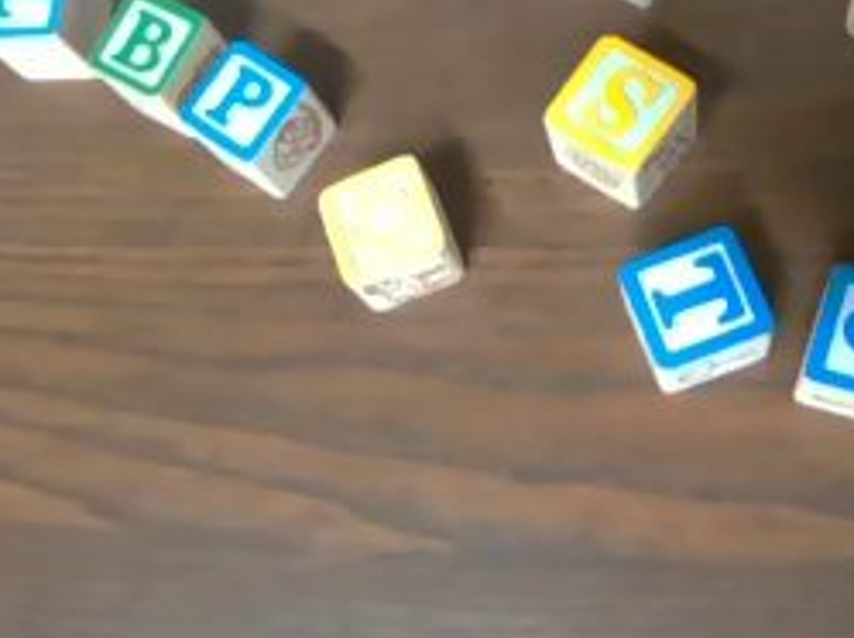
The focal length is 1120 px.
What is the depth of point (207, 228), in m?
0.353
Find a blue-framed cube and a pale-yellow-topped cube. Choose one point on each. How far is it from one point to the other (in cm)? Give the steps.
Blue-framed cube: pixel (694, 296), depth: about 27.6 cm
Pale-yellow-topped cube: pixel (396, 252), depth: about 30.2 cm
Difference across the image: about 7.5 cm
Depth difference = 30.2 - 27.6 = 2.6 cm
Total distance = sqrt(difference across the image^2 + depth difference^2) = sqrt(7.5^2 + 2.6^2) = 7.9 cm
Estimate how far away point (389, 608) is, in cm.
31.2
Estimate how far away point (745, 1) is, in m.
0.321
